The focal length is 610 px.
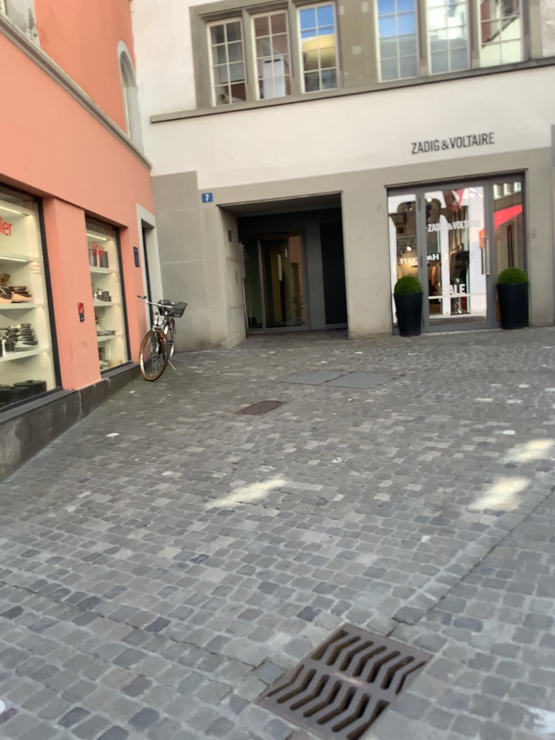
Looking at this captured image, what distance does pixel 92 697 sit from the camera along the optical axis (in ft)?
6.82

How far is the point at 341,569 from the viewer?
9.14ft

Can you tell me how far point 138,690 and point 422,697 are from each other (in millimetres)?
943

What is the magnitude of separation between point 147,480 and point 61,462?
956 mm

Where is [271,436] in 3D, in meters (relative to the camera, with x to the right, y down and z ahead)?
(-0.06, 0.55, 4.94)

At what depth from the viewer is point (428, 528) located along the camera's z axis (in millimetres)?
3082

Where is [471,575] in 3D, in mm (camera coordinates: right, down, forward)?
(822, 885, 2617)

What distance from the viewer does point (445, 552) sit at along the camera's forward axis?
2.83m

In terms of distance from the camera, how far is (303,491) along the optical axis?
3758mm

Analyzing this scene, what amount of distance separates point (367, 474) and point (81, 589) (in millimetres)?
1873

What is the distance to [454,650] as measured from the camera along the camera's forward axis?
84.7 inches

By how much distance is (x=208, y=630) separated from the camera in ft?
7.93

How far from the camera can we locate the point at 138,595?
8.96 ft

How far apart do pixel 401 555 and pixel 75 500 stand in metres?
2.21

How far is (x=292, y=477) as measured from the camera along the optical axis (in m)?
4.02

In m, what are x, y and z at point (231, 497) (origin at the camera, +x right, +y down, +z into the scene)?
(-0.29, 0.80, 3.79)

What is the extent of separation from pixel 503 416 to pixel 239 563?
2801 millimetres
